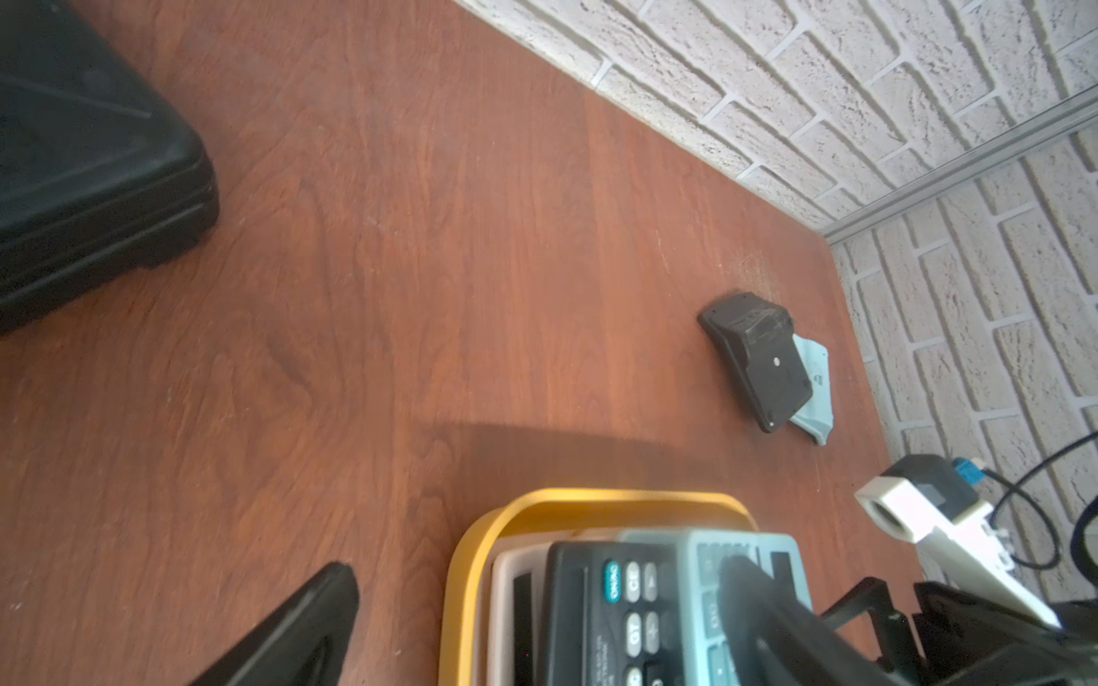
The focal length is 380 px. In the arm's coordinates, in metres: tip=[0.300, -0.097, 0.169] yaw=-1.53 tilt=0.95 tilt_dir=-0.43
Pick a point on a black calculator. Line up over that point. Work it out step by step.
Black calculator: at (612, 608)
Going straight down, the gripper lands at: (392, 531)
Error right in the picture ≈ 0.081 m
Error up in the picture ≈ -0.029 m
Picture right, in the arm's axes = (cos(yaw), sin(yaw)) = (cos(-1.53), sin(-1.53)) = (0.041, -0.999)
Picture up, in the arm's axes = (-sin(yaw), cos(yaw)) = (0.999, 0.041)
Move = error right × picture right + error up × picture up = 0.081 × (0.041, -0.999) + (-0.029) × (0.999, 0.041) = (-0.026, -0.082) m
New position = tip + move = (0.300, -0.097) + (-0.026, -0.082) = (0.274, -0.179) m
Distance to move = √((-0.026)² + (-0.082)²) = 0.086 m
Lined up already (within 0.02 m)? 0.086 ≥ 0.02, so no
